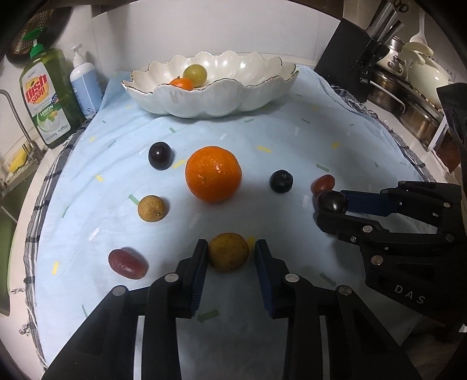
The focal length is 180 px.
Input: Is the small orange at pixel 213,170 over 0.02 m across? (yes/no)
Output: yes
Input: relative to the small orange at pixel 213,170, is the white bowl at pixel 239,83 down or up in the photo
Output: up
